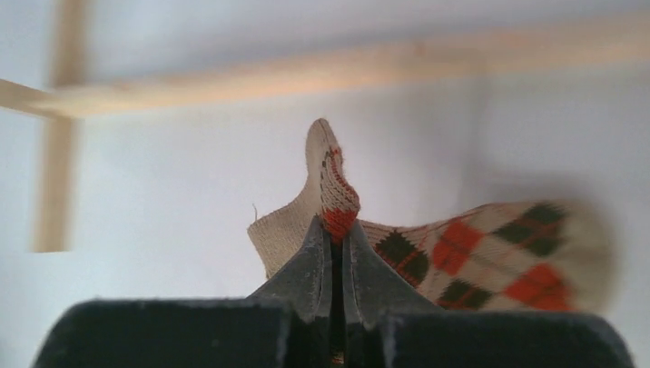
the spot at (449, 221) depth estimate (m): 0.253
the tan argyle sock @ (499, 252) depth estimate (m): 0.240
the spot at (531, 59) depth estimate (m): 0.244
